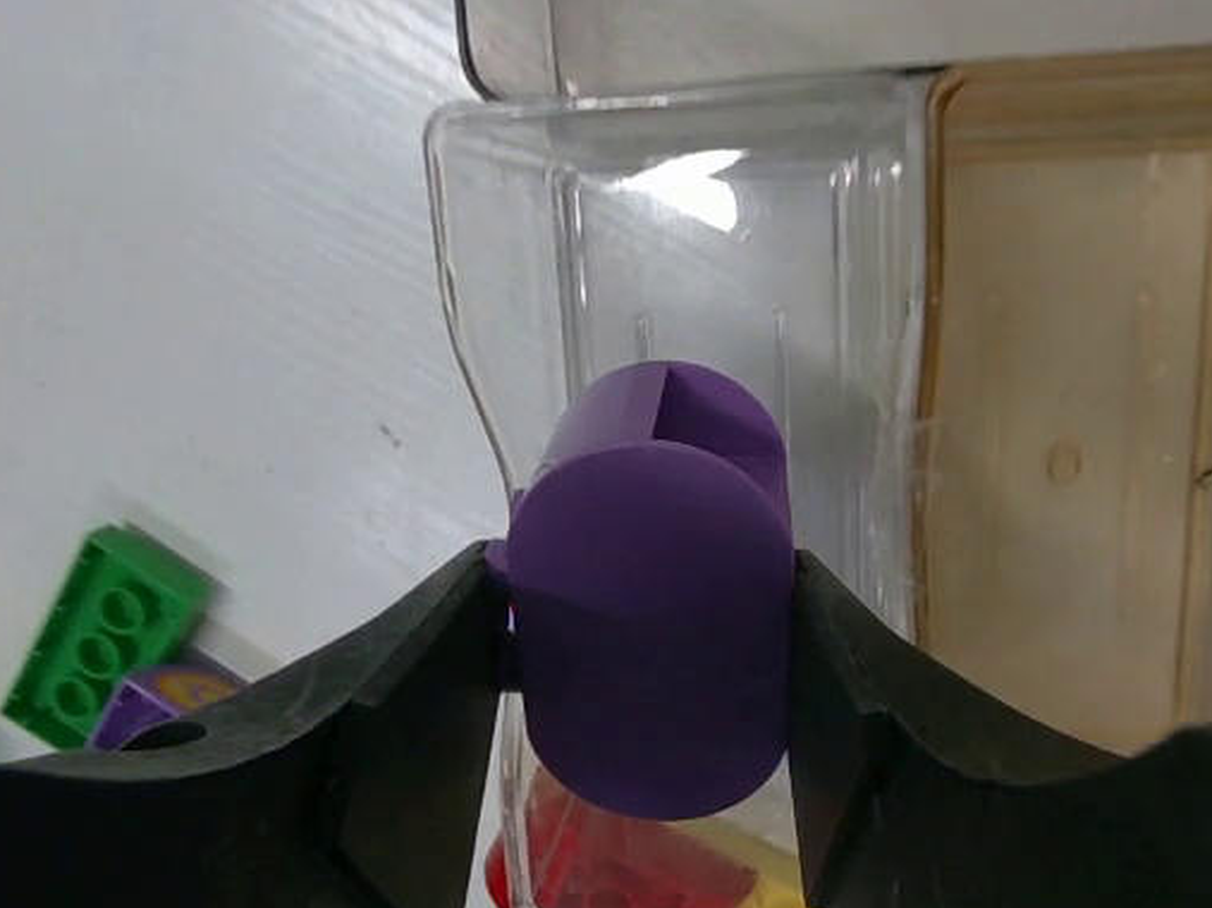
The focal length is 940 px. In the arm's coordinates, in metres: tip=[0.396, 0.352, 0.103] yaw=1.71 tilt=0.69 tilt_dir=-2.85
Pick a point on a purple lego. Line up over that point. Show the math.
Purple lego: at (649, 550)
Where the gripper would land: (641, 567)
Gap right in the picture ≈ 0.004 m
Gap up in the picture ≈ 0.010 m
Picture right, in the arm's axes = (cos(yaw), sin(yaw)) = (cos(1.71), sin(1.71)) = (-0.139, 0.990)
Picture up, in the arm's axes = (-sin(yaw), cos(yaw)) = (-0.990, -0.139)
Move = gap right × picture right + gap up × picture up = 0.004 × (-0.139, 0.990) + 0.010 × (-0.990, -0.139) = (-0.010, 0.003) m
Target = tip + move = (0.396, 0.352) + (-0.010, 0.003) = (0.386, 0.355) m
Distance to move = √((-0.010)² + 0.003²) = 0.010 m
Lined up to begin with (within 0.02 m)? 0.010 < 0.02, so yes
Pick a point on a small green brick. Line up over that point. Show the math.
Small green brick: at (135, 598)
Where the gripper would land: (641, 567)
Gap right in the picture ≈ -0.145 m
Gap up in the picture ≈ -0.037 m
Picture right, in the arm's axes = (cos(yaw), sin(yaw)) = (cos(1.71), sin(1.71)) = (-0.139, 0.990)
Picture up, in the arm's axes = (-sin(yaw), cos(yaw)) = (-0.990, -0.139)
Move = gap right × picture right + gap up × picture up = -0.145 × (-0.139, 0.990) + (-0.037) × (-0.990, -0.139) = (0.057, -0.138) m
Target = tip + move = (0.396, 0.352) + (0.057, -0.138) = (0.453, 0.214) m
Distance to move = √(0.057² + (-0.138)²) = 0.149 m
Lined up to begin with (within 0.02 m)? 0.149 ≥ 0.02, so no
